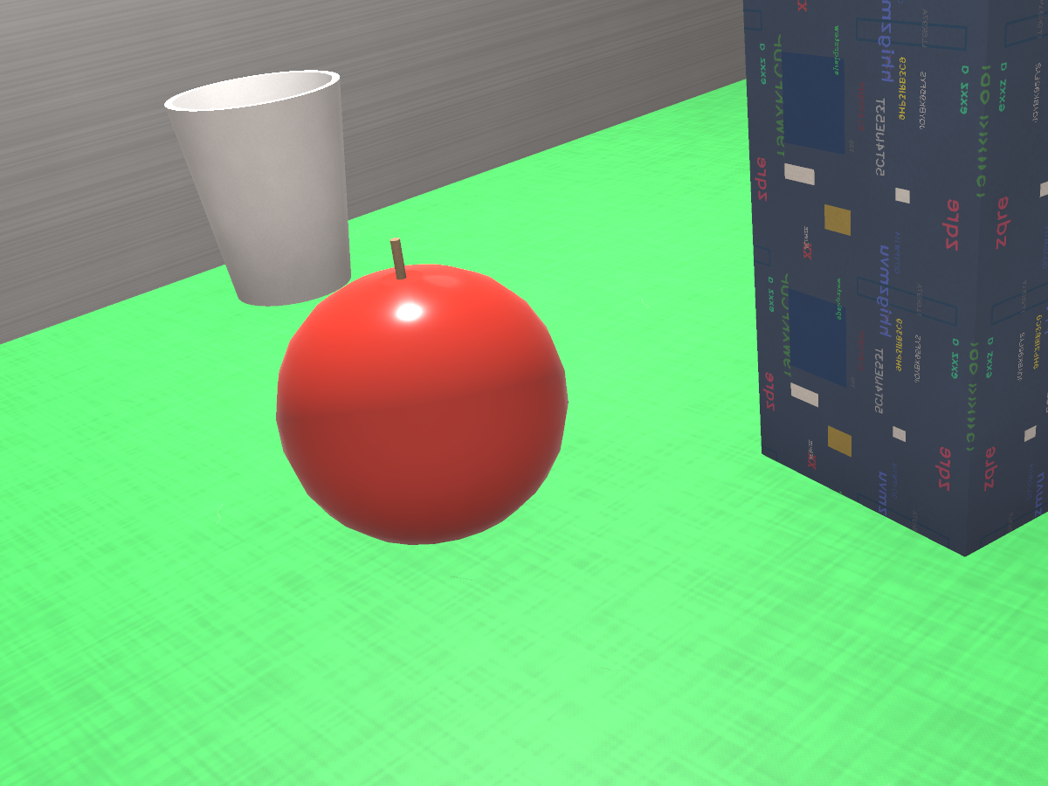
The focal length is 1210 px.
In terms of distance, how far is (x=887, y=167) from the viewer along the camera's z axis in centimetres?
26.6

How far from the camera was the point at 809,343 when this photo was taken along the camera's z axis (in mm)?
308

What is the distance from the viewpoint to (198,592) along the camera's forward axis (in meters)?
0.31

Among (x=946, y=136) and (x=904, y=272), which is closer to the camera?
(x=946, y=136)

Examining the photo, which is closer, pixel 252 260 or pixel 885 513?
pixel 885 513

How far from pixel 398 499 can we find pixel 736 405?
12.9 centimetres

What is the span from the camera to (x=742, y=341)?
0.41 metres

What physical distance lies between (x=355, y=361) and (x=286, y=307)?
0.23 metres

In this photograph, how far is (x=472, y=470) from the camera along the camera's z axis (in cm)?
28.6

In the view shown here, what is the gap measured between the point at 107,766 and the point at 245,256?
0.905 feet

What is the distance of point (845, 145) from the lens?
0.902 feet

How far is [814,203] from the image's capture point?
290 millimetres

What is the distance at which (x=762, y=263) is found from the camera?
1.029 feet

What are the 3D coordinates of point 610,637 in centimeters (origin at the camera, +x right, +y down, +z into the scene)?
(2.0, 5.6, 27.5)

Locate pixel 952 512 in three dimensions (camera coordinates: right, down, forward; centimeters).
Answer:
(10.1, 2.8, 28.4)

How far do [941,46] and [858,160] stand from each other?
0.04 m
